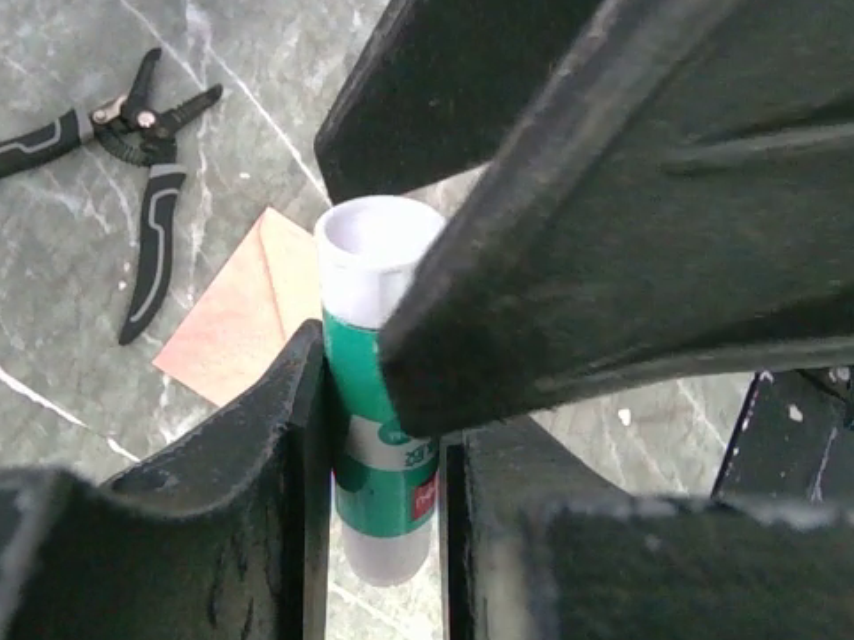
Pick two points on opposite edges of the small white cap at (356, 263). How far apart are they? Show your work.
True size ≈ 2.0 cm
Edge pixels: (329, 311), (396, 196)
Size in pixels = √((396 − 329)² + (311 − 196)²) = 133 px
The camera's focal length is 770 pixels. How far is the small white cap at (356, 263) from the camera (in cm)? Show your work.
Distance = focal length × true size ÷ size in pixels = 770 × 2.0 ÷ 133 = 11.6 cm
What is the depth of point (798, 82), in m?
0.061
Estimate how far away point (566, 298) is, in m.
0.069
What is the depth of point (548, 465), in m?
0.079
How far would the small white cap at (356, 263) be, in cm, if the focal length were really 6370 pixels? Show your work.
Distance = focal length × true size ÷ size in pixels = 6370 × 2.0 ÷ 133 = 95.8 cm
